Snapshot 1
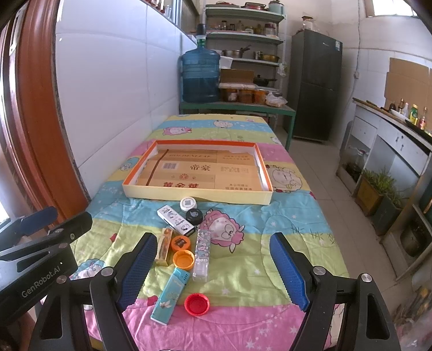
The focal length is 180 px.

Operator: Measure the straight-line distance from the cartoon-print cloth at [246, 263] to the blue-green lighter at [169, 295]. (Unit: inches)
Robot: Around 4.6 inches
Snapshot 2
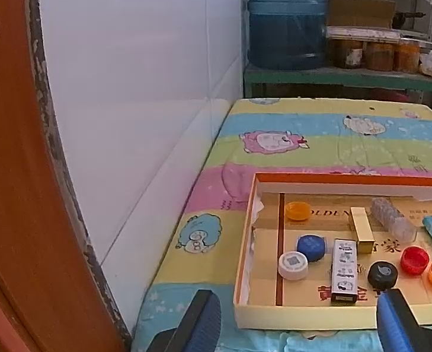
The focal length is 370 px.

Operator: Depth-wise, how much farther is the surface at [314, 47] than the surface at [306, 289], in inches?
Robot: Around 30.8 inches
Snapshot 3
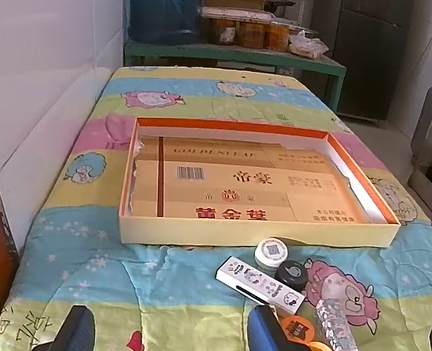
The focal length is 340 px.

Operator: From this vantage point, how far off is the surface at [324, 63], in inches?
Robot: Around 47.2 inches
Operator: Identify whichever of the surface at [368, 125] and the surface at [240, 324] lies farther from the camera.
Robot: The surface at [368, 125]
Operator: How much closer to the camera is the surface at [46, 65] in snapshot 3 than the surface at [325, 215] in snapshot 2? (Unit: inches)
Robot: 3.1 inches
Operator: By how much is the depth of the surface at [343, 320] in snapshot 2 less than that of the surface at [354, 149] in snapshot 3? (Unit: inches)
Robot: 12.1 inches
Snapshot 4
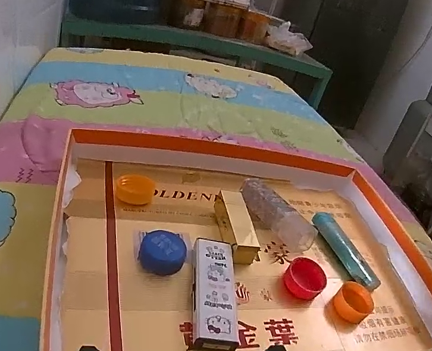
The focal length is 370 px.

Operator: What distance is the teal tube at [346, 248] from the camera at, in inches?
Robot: Around 11.3 inches
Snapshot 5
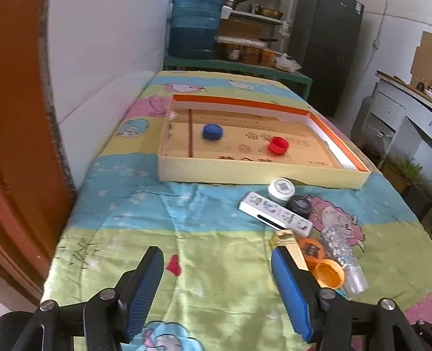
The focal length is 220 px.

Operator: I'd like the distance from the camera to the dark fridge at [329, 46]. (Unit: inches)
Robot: Around 67.4 inches
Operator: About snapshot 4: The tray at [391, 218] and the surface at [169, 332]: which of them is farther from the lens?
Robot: The tray at [391, 218]
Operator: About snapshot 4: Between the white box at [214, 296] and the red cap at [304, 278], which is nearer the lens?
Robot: The white box
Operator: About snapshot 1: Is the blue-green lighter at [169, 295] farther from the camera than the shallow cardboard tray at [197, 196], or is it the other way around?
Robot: The shallow cardboard tray
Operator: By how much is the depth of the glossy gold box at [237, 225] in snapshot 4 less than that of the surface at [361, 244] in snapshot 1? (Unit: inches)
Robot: 20.5 inches
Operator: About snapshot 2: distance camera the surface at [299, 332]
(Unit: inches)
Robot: Around 11.5 inches
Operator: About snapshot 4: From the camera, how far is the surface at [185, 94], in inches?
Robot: Around 21.2 inches
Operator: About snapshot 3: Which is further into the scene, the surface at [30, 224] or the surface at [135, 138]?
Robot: The surface at [135, 138]
